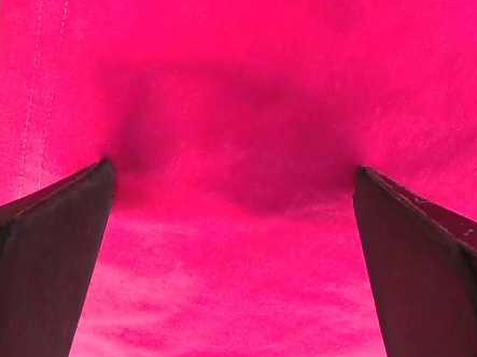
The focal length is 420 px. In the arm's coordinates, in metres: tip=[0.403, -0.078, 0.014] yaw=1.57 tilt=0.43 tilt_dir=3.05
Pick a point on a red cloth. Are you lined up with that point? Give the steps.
Red cloth: pixel (246, 32)
Going straight down, the gripper lands at: (231, 174)
Error right in the picture ≈ 0.005 m
Error up in the picture ≈ 0.049 m
Picture right, in the arm's axes = (cos(yaw), sin(yaw)) = (cos(1.57), sin(1.57)) = (0.001, 1.000)
Picture up, in the arm's axes = (-sin(yaw), cos(yaw)) = (-1.000, 0.001)
Move = error right · picture right + error up · picture up = 0.005 · (0.001, 1.000) + 0.049 · (-1.000, 0.001) = (-0.049, 0.005) m
Goal = tip + move = (0.403, -0.078) + (-0.049, 0.005) = (0.354, -0.073) m
Length of the move = √((-0.049)² + 0.005²) = 0.049 m
Lined up (within 0.02 m)? 0.049 ≥ 0.02, so no
